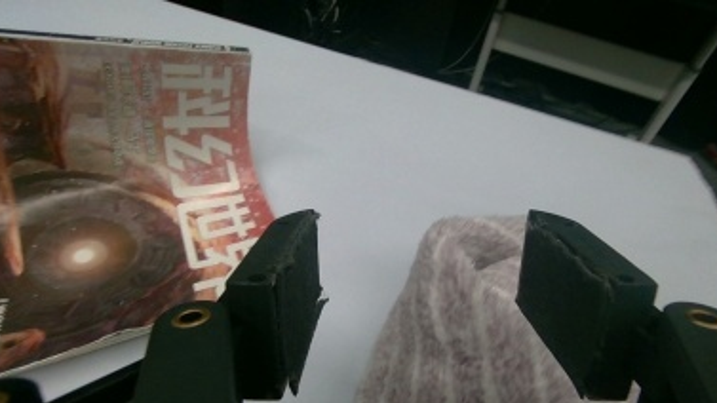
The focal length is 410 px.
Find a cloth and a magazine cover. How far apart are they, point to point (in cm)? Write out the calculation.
Cloth: at (461, 362), depth ≈ 12.5 cm
Magazine cover: at (99, 191), depth ≈ 24.2 cm
Difference across the image ≈ 20.1 cm
Depth difference = 24.2 − 12.5 = 11.7 cm
Distance = √(difference across the image² + depth difference²) = √(20.1² + 11.7²) = 23.3 cm
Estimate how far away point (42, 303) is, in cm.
19.4
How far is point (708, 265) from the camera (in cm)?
30.3
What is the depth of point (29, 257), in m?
0.209
